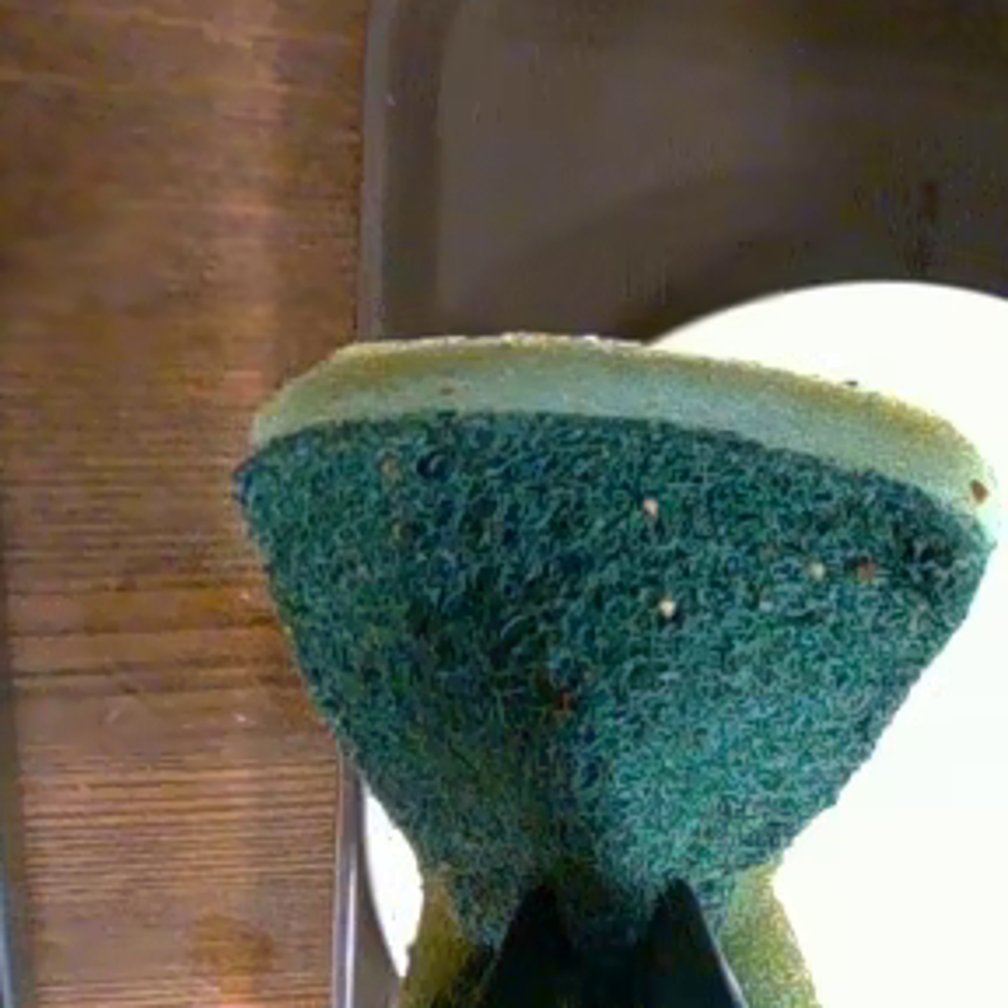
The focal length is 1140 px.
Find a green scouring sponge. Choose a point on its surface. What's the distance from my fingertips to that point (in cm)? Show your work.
Where the fingertips would meet: pixel (605, 946), depth ≈ 9.5 cm
Green scouring sponge: pixel (628, 547), depth ≈ 8.0 cm
Forward = object depth - fingertip depth = 8.0 - 9.5 = -1.5 cm
Right of the fingertips ≈ 0.2 cm
Down from the fingertips ≈ -3.3 cm
Straight-line distance = sqrt(forward^2 + right^2 + down^2) = sqrt((-1.5)^2 + 0.2^2 + (-3.3)^2) = 3.6 cm
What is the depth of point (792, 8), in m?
0.210
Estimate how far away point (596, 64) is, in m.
0.203
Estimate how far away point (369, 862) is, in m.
0.221
